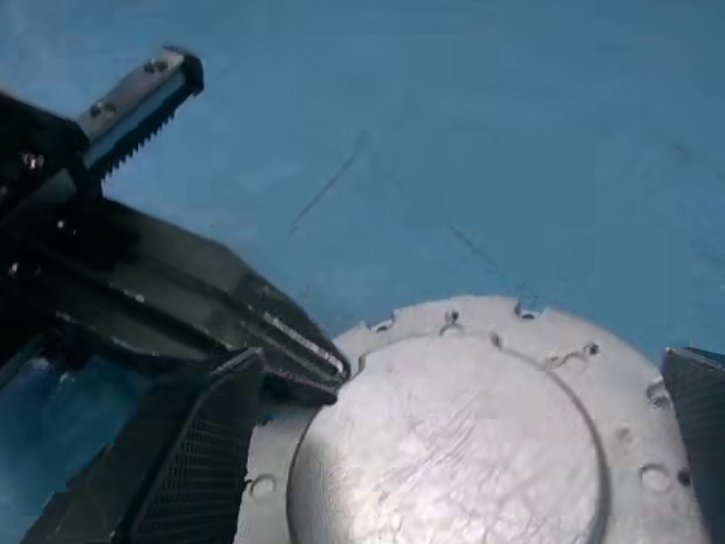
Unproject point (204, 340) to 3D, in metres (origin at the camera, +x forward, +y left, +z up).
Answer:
(0.116, 0.030, -0.013)

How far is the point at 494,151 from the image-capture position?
22.8 cm

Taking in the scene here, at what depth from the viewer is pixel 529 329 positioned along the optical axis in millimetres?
118

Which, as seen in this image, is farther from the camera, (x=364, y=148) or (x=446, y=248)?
(x=364, y=148)

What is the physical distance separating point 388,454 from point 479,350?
27mm

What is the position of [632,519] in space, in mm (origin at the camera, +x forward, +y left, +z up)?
(86, -41, -38)

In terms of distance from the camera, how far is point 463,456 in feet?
0.320

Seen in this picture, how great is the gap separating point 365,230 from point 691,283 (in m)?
0.105

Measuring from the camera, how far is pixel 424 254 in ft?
0.640

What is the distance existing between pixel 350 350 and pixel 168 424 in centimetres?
5.9

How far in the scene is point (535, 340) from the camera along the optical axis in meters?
0.115

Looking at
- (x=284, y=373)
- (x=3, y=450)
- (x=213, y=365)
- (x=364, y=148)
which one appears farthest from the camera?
(x=364, y=148)

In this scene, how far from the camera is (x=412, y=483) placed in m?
0.096

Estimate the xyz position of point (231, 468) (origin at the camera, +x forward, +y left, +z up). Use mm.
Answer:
(85, 19, -28)

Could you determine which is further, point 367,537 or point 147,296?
point 147,296

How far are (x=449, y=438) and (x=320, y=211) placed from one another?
0.133 meters

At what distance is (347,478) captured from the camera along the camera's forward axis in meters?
0.101

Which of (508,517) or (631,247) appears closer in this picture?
(508,517)

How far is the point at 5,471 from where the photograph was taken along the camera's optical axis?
0.538 ft

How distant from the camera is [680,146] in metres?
0.212

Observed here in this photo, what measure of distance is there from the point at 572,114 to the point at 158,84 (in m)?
0.161

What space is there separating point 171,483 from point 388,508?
3.9 centimetres

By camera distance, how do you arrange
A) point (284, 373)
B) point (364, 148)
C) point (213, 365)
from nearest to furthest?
point (213, 365) → point (284, 373) → point (364, 148)
